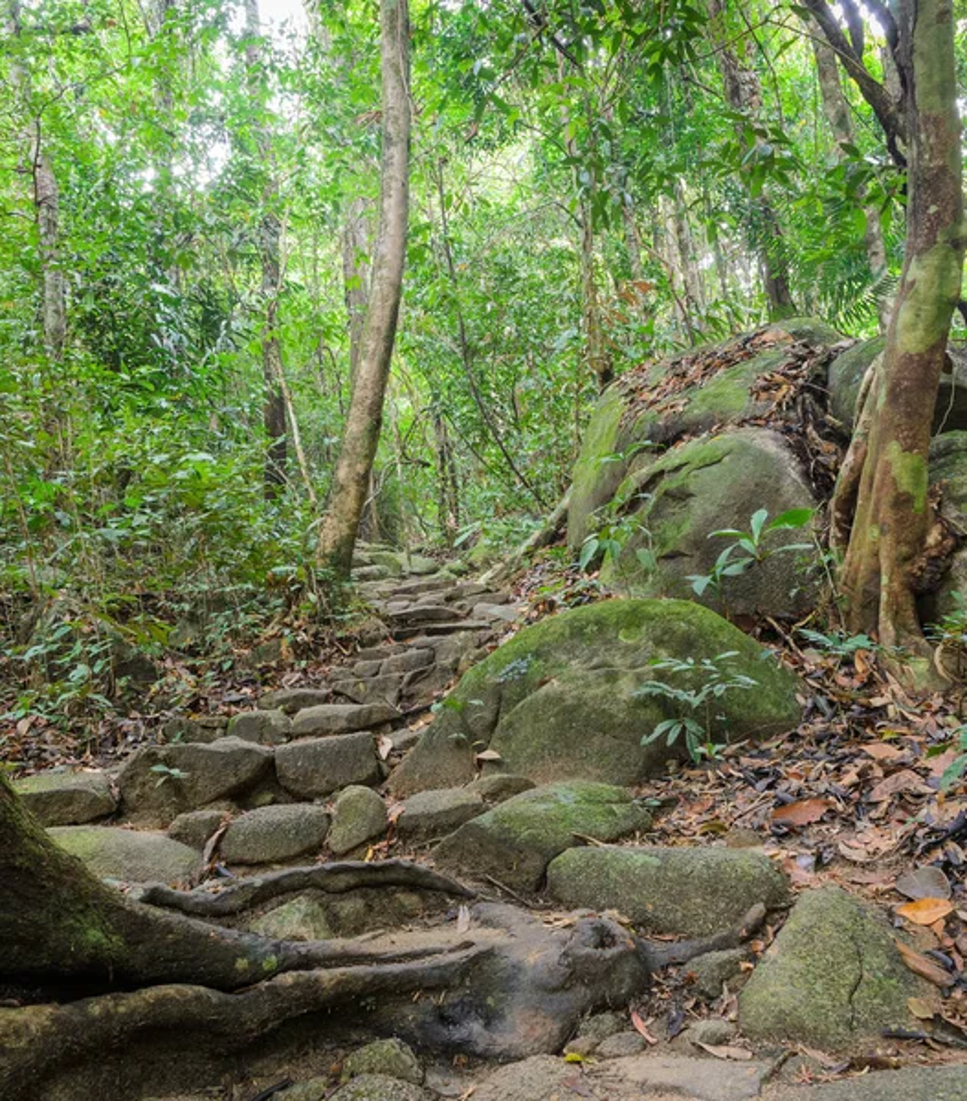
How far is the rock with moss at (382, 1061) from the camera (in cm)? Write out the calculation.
Opposite edges: (342, 1067), (424, 1072)
Real size ≈ 21.6 cm
Apparent size = sqrt((424 - 342)^2 + (1072 - 1067)^2) = 82 px
Focal length ≈ 770 px
Distance from the camera = focal length * real size / apparent size = 770 * 21.6 / 82 = 202.8 cm
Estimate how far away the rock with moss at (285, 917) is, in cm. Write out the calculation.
Opposite edges: (248, 926), (330, 926)
Real size ≈ 27.5 cm
Apparent size = 330 - 248 = 82 px
Distance from the camera = focal length * real size / apparent size = 770 * 27.5 / 82 = 258.2 cm
